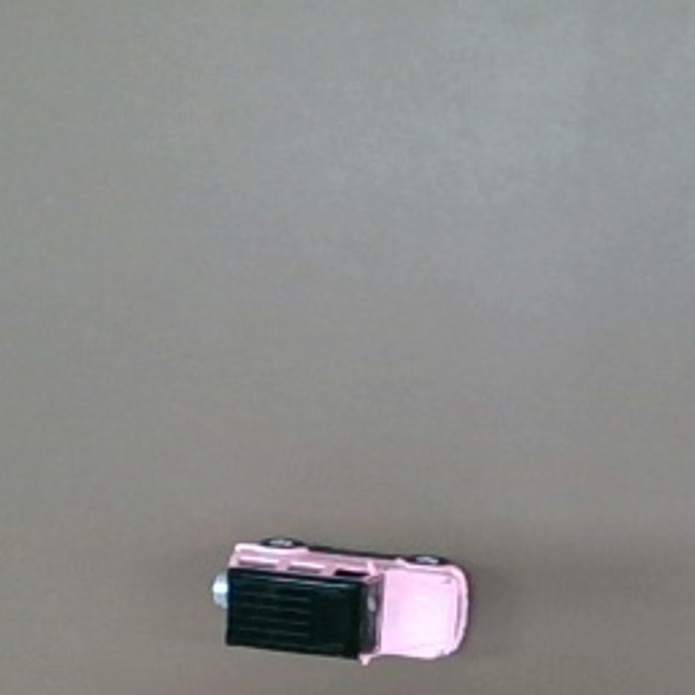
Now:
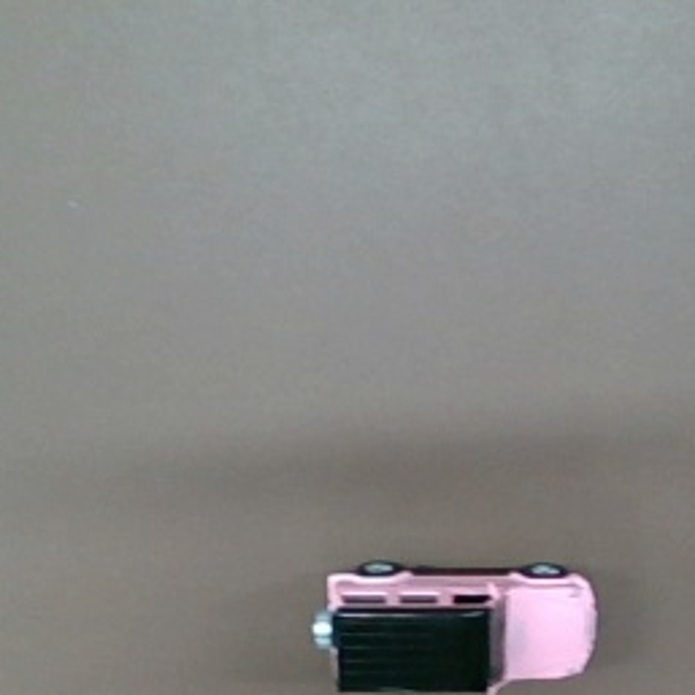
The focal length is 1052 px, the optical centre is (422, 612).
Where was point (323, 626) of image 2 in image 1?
[220, 585]
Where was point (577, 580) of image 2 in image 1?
[452, 569]
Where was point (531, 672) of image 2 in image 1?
[403, 648]
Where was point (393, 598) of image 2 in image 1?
[283, 566]
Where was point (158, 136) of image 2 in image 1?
[124, 150]
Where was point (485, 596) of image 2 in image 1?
[363, 572]
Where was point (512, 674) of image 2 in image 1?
[385, 648]
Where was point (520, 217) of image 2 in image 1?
[426, 244]
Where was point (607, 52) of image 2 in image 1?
[507, 109]
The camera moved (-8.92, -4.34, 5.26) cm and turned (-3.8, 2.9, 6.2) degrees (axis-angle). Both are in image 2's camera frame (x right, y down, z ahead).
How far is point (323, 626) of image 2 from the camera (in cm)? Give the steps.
Match in image 1: (220, 585)
Lens distortion: small
Without the rotation = (220, 585) rotated by (3.8, -2.9, -6.2) degrees = (158, 540)
Shift in x = 158 - 323 = -165 px
Pixels from centre = 158 - 422 = -264 px
Depth = (focal length * move right - pixels from centre * move ahead) / shift = (1052 * (-8.92) - (-264) * 5.26) / (-165) = (-9383.84 - (-1388.64)) / (-165) = -7995.2 / (-165) = 48.5 cm
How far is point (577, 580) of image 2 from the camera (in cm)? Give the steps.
Match in image 1: (452, 569)
Lens distortion: small
Without the rotation = (452, 569) rotated by (3.8, -2.9, -6.2) degrees = (390, 499)
Shift in x = 390 - 577 = -187 px
Pixels from centre = 390 - 422 = -32 px
Depth = (focal length * move right - pixels from centre * move ahead) / shift = (1052 * (-8.92) - (-32) * 5.26) / (-187) = (-9383.84 - (-168.32)) / (-187) = -9215.52 / (-187) = 49.3 cm
